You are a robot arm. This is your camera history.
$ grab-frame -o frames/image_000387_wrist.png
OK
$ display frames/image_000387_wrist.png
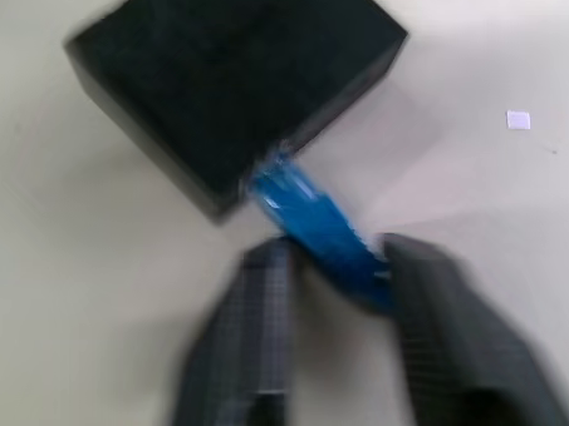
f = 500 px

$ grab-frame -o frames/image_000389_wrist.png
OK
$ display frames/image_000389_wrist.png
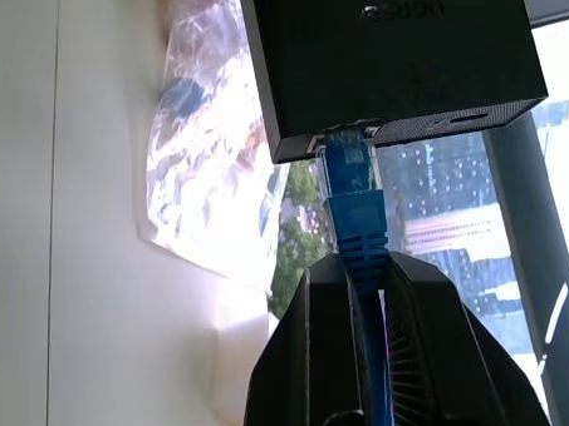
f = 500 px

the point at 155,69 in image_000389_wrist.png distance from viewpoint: 17.6 inches
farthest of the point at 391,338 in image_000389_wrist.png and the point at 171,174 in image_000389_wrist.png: the point at 171,174 in image_000389_wrist.png
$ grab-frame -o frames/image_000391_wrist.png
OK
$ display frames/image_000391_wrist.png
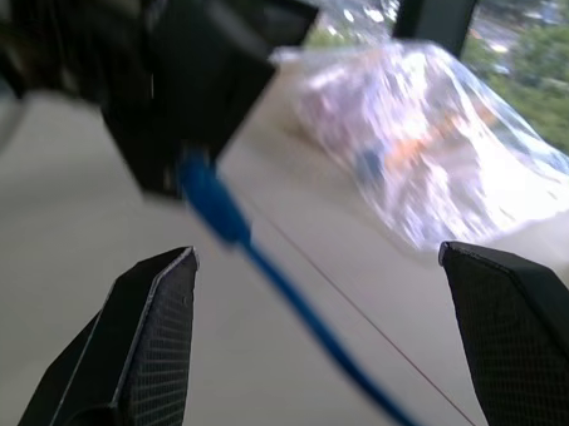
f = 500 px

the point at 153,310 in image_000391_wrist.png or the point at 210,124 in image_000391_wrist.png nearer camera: the point at 153,310 in image_000391_wrist.png
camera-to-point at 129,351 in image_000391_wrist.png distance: 2.5 inches
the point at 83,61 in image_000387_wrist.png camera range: 3.8 inches
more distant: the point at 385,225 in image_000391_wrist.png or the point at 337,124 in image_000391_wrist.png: the point at 337,124 in image_000391_wrist.png
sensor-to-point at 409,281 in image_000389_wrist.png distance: 3.2 inches
